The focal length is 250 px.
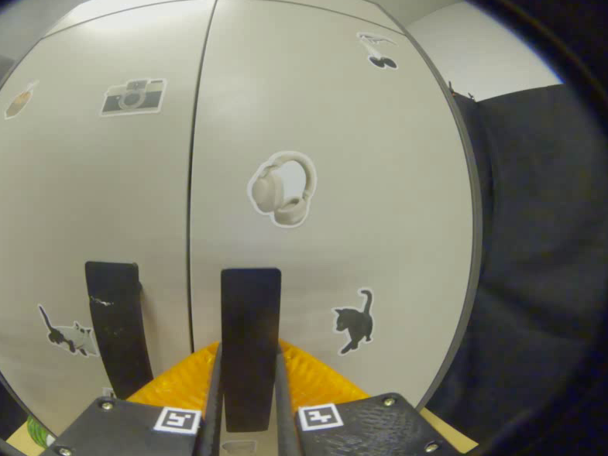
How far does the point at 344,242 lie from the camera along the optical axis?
0.16 m

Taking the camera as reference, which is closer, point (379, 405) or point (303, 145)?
point (379, 405)

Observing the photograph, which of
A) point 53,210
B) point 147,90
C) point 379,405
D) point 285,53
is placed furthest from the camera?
point 285,53

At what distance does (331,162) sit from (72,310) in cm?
21.4

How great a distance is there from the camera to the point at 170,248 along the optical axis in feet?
0.43

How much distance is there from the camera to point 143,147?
125mm

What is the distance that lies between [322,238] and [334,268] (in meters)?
0.02

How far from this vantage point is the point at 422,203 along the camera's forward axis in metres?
0.18

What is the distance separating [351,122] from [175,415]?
211 mm

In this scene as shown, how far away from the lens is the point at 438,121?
0.20 metres

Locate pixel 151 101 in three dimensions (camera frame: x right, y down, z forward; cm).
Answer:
(-9.6, -10.2, 12.5)

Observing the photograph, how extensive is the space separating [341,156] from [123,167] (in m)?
0.14

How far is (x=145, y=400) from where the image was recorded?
0.199 feet

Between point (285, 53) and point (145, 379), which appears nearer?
point (145, 379)

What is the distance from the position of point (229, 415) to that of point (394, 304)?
148mm

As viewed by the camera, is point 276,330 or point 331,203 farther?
point 331,203

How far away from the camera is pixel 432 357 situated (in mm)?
196

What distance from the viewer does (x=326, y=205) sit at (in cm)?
15.9

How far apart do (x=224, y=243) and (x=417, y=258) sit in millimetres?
145

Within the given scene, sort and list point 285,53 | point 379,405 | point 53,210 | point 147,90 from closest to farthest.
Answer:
point 379,405 < point 53,210 < point 147,90 < point 285,53

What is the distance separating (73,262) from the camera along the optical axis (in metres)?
0.11

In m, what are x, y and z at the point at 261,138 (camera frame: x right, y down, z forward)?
(-0.024, -0.065, 0.148)

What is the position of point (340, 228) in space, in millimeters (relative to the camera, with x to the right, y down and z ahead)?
(24, 0, 162)
